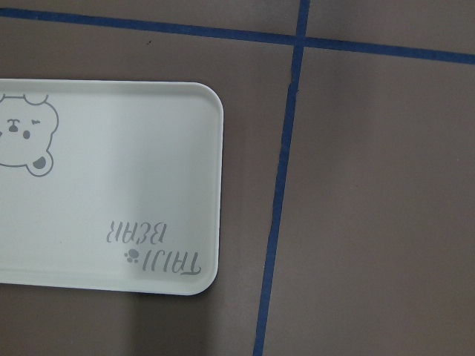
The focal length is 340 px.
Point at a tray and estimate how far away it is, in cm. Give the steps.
Pixel: (111, 163)
Edges: (107, 289), (112, 81)
Span in pixels = sqrt((112 - 107)^2 + (289 - 81)^2) = 208 px
Real span ≈ 22.3 cm
Depth = focal length * real span / span in pixels = 340 * 22.3 / 208 = 36.5 cm
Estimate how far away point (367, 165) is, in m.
0.357
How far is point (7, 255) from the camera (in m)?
0.379
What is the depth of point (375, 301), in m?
0.360
